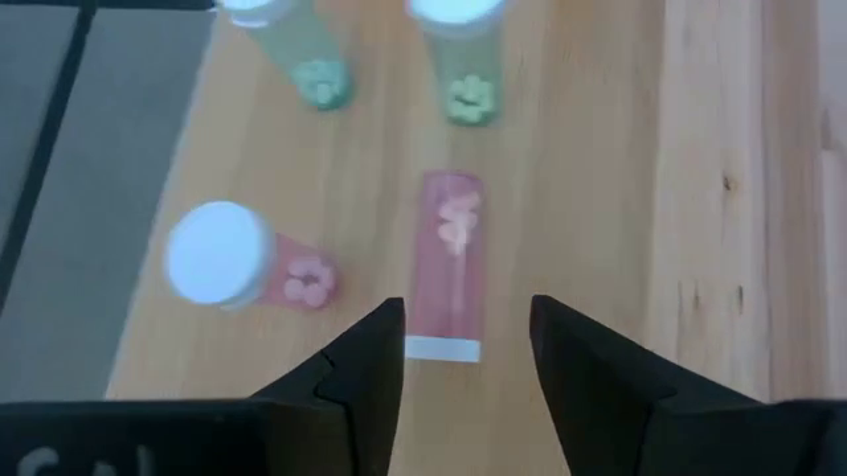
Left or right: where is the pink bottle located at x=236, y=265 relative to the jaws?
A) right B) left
B

